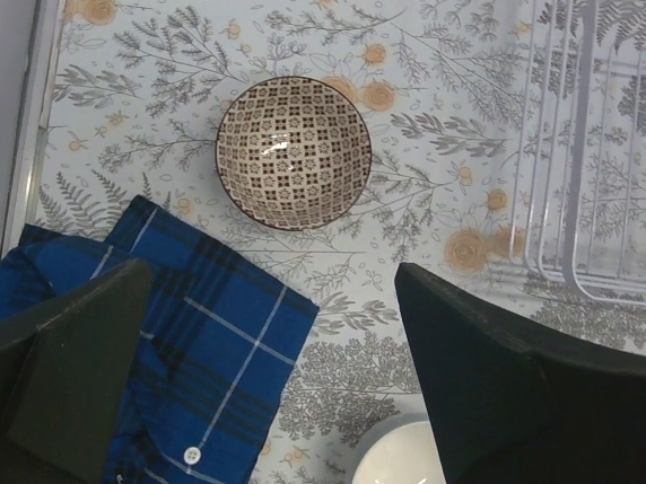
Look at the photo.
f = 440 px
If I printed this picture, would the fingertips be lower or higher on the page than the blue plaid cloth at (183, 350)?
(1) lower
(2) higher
2
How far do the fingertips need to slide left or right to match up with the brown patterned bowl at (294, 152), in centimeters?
Right 1.6 cm.
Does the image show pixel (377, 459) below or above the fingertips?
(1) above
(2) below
2
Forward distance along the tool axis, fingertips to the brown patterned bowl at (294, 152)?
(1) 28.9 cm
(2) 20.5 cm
2
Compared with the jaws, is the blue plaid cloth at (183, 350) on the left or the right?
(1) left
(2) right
1
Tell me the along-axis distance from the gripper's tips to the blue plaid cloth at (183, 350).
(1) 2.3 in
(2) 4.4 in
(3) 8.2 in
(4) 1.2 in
1
